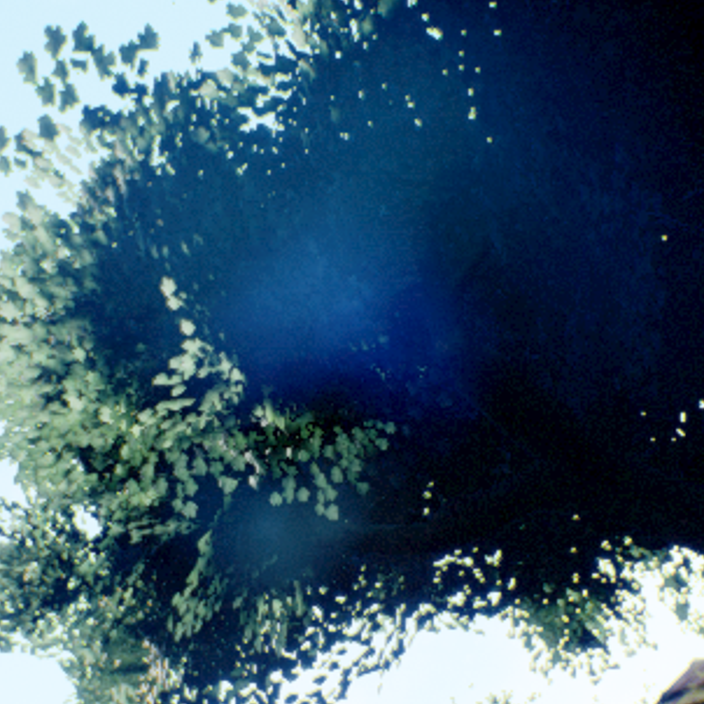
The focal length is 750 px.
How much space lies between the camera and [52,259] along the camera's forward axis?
1955 centimetres

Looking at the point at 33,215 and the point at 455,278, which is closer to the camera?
the point at 33,215

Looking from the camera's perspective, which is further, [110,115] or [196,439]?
[110,115]

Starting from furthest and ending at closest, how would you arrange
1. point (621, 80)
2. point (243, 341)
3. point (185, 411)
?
point (621, 80) > point (185, 411) > point (243, 341)

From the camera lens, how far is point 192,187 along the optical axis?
23.5m

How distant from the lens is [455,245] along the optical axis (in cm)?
2525

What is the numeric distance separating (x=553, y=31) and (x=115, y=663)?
83.1ft

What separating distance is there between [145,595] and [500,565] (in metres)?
15.7

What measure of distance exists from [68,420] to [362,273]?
9561mm

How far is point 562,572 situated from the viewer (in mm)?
30764

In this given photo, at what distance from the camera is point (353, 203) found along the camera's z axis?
72.1 ft

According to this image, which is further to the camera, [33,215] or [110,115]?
[110,115]

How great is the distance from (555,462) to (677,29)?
11736 mm

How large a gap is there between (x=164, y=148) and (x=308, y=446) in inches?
463

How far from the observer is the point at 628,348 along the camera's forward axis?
20.5 meters

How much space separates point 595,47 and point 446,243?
740 centimetres

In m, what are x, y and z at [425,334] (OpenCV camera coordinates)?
(2.19, -0.43, 23.81)

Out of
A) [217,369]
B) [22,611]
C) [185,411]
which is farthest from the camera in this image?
[22,611]

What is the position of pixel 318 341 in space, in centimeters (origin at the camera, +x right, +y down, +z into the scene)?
(-88, -17, 1795)

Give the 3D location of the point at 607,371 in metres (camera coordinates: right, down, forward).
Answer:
(6.85, 0.66, 20.94)

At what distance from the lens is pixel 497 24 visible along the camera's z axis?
19.8m

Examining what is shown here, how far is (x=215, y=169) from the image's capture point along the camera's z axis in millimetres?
23636

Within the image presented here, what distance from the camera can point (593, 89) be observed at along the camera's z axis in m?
21.0
